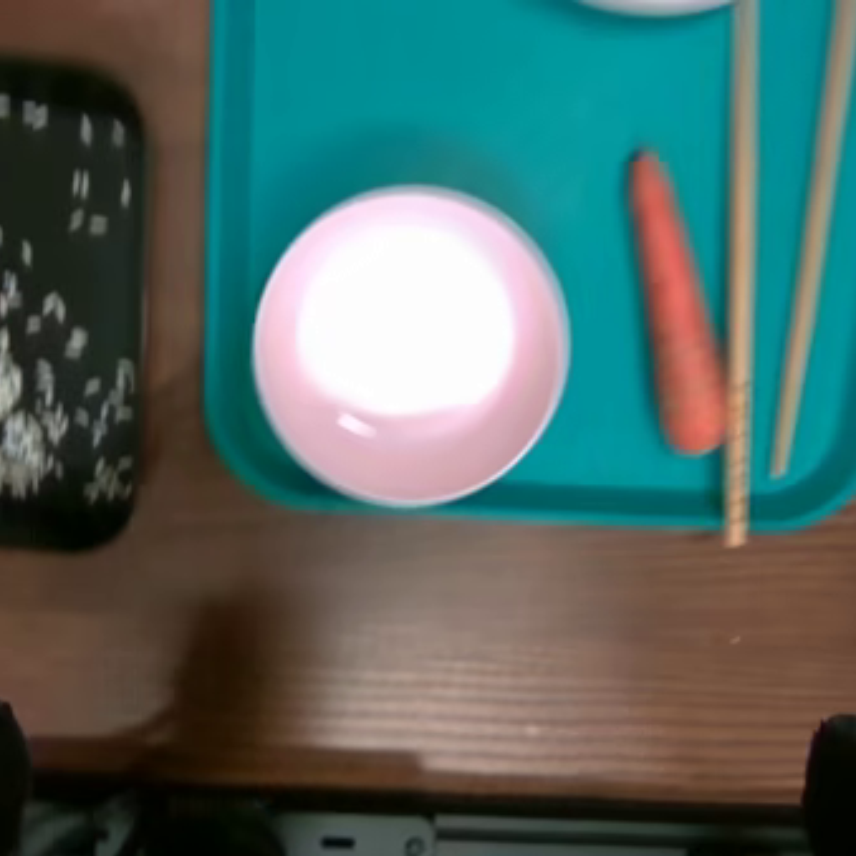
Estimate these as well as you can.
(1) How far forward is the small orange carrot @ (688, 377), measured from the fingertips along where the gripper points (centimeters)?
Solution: Close to 25.3 cm.
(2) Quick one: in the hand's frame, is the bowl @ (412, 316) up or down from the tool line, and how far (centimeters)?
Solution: You'd move 2.7 cm down.
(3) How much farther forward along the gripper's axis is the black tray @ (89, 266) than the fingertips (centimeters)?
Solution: About 27.0 cm along the axis.
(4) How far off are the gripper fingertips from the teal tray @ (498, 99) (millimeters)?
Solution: Estimated at 307 mm.
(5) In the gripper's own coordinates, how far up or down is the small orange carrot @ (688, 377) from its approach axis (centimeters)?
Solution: You'd move 4.9 cm down.
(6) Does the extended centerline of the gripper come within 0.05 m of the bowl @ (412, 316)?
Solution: yep
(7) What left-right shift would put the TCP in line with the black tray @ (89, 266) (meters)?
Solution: My estimate is 0.137 m left.
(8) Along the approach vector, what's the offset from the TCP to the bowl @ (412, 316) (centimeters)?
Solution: I'd say 26.3 cm.
